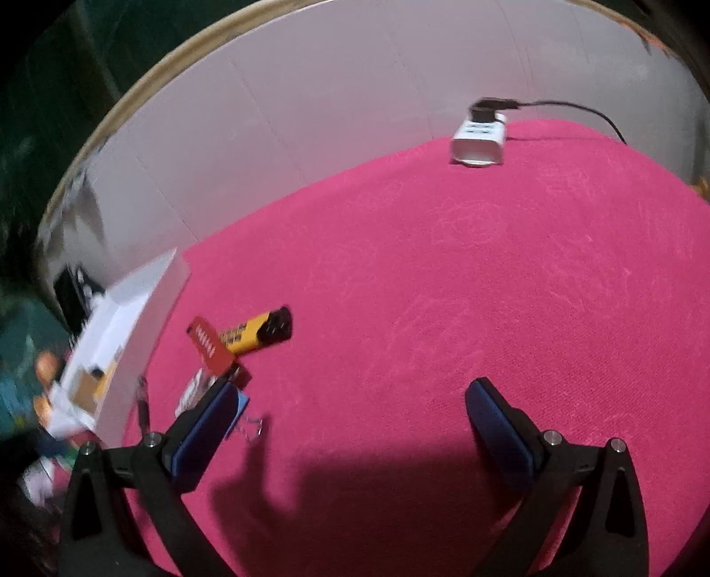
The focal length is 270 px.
**Find how much deeper the point at [283, 214] is than the point at [235, 482] in this image.**
197 mm.

**Which is nearer in depth, the point at [426, 511] or the point at [495, 181]?**
The point at [426, 511].

**From where this photo was taken, how far away is the point at [155, 277]?**
329 mm.

**What's the depth to the point at [344, 178]?**
325 mm.

**Depth estimate for the point at [469, 383], please.**
108 mm.

